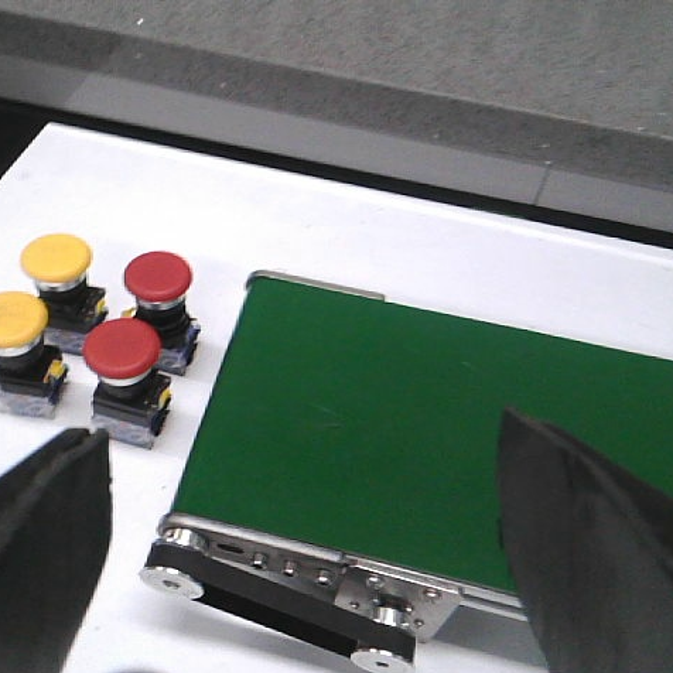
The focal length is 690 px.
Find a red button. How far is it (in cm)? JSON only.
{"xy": [120, 349], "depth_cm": 34.8}
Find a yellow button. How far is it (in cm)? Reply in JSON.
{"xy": [10, 318], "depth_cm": 35.5}
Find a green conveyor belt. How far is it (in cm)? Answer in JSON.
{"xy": [349, 427], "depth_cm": 33.8}
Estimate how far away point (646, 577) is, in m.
0.077
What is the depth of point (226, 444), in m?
0.326
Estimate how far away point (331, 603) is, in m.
0.318
